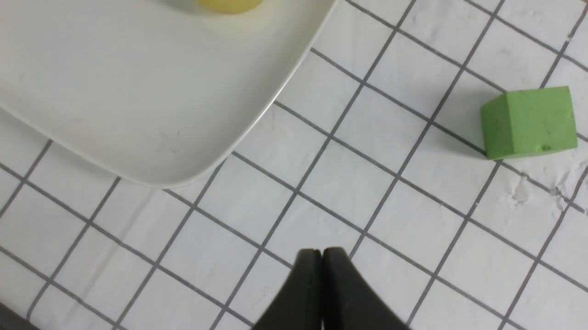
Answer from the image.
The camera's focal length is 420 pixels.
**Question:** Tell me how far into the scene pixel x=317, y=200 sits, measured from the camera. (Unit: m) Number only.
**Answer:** 0.255

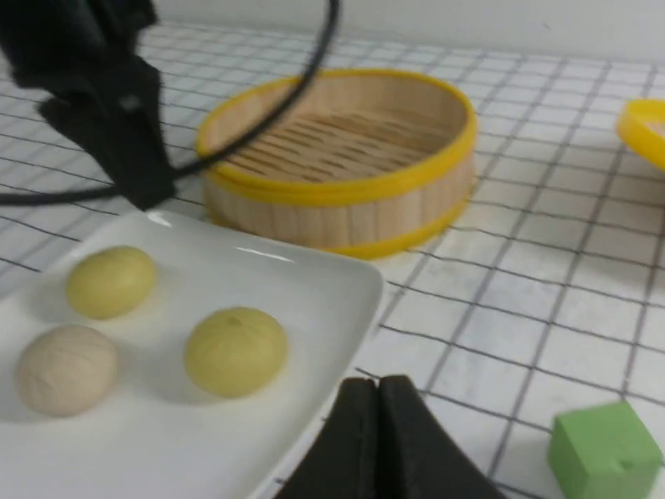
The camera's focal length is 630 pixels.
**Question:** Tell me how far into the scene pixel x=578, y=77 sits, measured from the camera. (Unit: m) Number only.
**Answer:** 0.684

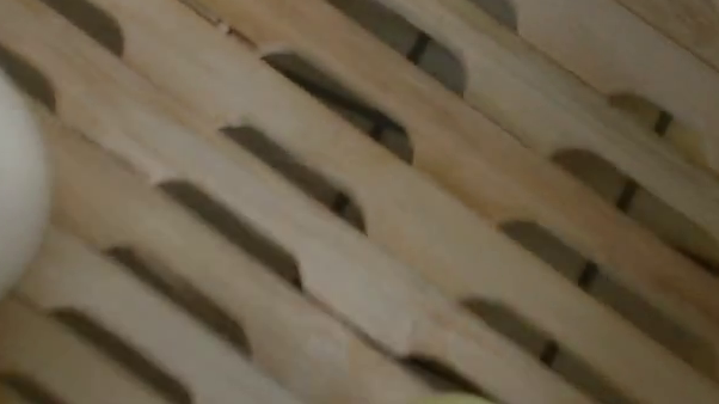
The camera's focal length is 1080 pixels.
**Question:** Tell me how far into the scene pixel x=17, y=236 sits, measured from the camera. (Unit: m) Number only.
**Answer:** 0.177

